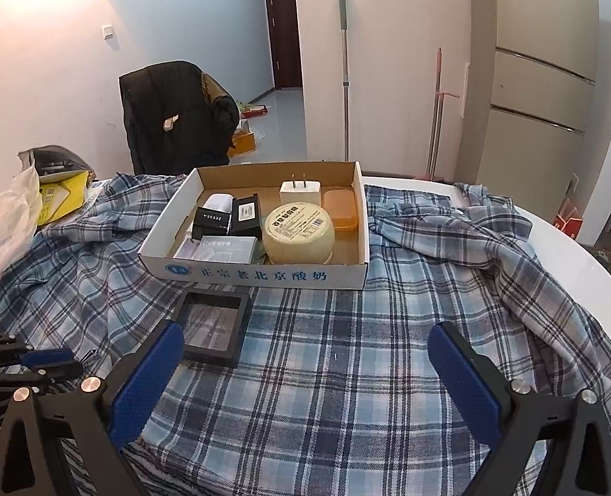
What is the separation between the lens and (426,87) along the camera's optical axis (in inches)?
51.60

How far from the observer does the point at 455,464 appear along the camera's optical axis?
147mm

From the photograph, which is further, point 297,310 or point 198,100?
point 198,100

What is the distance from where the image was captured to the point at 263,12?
122.02 inches

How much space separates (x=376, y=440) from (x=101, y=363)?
0.26 metres

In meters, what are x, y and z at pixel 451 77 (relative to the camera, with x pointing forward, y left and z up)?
(1.222, -0.786, 0.901)

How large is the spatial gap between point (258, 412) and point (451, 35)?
66.51 inches

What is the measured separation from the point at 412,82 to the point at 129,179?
1.46 m

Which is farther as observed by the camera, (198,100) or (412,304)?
(198,100)

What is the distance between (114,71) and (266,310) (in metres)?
2.12

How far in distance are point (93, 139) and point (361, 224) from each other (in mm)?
1943

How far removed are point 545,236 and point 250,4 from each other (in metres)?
4.12

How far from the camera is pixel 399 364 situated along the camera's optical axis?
219mm

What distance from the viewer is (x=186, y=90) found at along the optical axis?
4.008 feet

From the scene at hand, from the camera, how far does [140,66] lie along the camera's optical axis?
1622 mm

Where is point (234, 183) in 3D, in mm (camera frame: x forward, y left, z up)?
(415, 104, 95)

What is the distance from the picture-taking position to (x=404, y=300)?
26.7 cm

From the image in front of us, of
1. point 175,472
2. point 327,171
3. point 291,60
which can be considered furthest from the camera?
point 291,60

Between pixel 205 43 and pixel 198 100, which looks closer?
pixel 198 100

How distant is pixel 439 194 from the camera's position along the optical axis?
39.7 cm

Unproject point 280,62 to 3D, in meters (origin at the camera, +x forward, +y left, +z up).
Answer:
(3.679, 0.363, 2.741)

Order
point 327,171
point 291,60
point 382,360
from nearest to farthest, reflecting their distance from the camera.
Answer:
point 382,360 < point 327,171 < point 291,60

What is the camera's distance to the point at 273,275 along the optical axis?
0.894 feet
